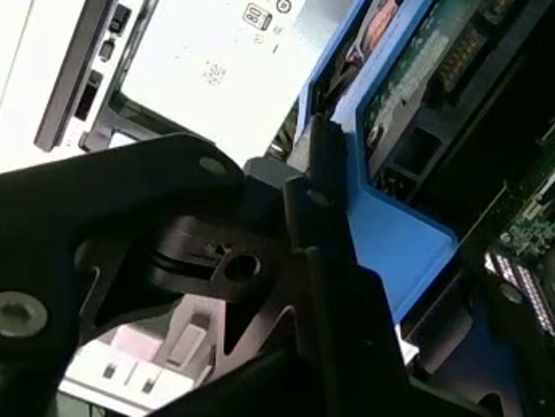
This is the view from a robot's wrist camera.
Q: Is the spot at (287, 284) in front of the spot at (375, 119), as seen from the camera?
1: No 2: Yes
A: 2
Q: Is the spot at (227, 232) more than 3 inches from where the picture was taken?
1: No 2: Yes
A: 2
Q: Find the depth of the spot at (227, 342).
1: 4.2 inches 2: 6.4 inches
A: 1
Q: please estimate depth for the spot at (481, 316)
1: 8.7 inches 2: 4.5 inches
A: 2
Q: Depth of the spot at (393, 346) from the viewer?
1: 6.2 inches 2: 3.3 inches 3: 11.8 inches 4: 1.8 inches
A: 2
